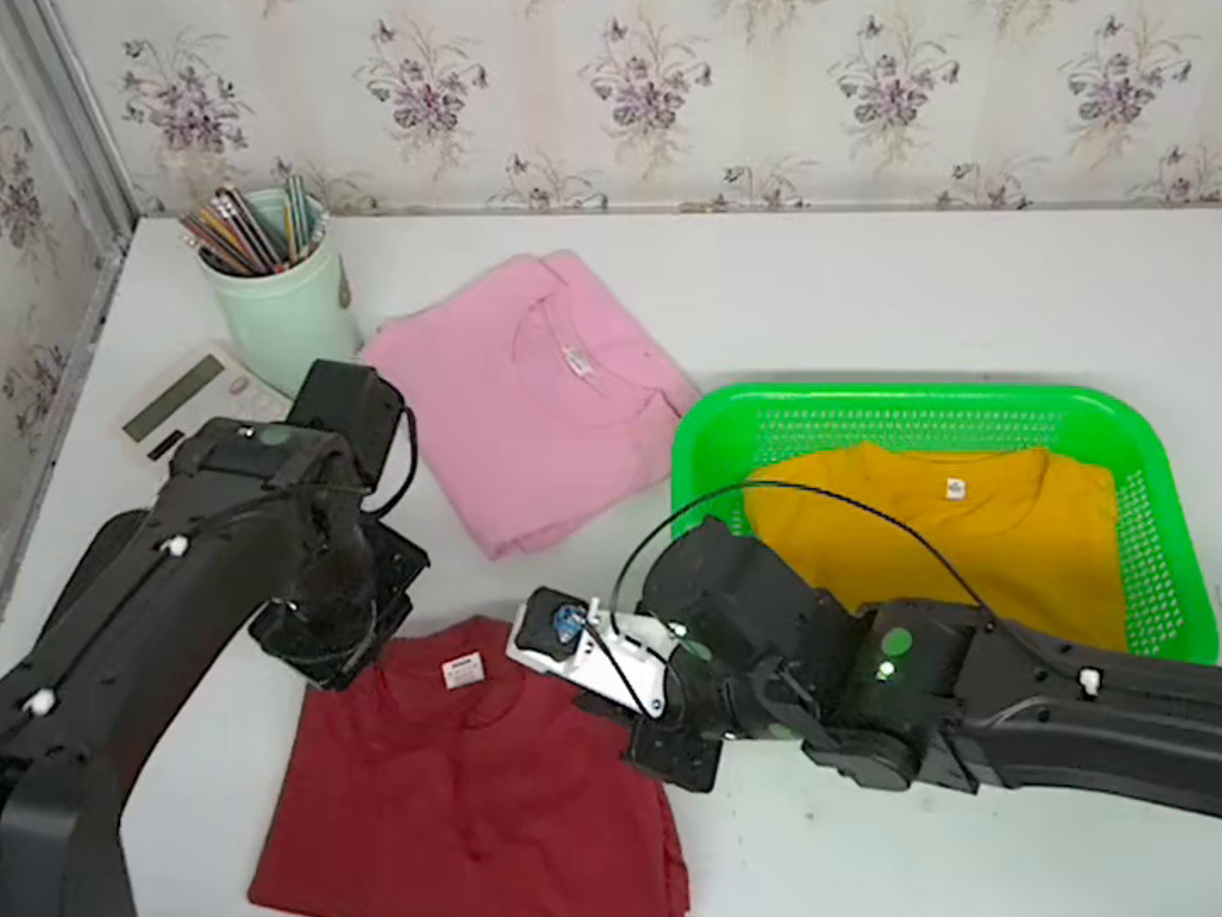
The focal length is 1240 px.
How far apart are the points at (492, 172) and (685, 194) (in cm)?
19.6
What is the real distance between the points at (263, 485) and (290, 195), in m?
0.488
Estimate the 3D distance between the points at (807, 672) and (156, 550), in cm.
30.4
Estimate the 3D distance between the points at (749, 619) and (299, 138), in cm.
81.1
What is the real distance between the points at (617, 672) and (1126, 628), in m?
0.471
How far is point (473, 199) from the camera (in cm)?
125.0
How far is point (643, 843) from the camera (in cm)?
78.0
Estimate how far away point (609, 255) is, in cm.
121.7
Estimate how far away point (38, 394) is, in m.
1.128
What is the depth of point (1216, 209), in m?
1.254
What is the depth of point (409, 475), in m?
0.752
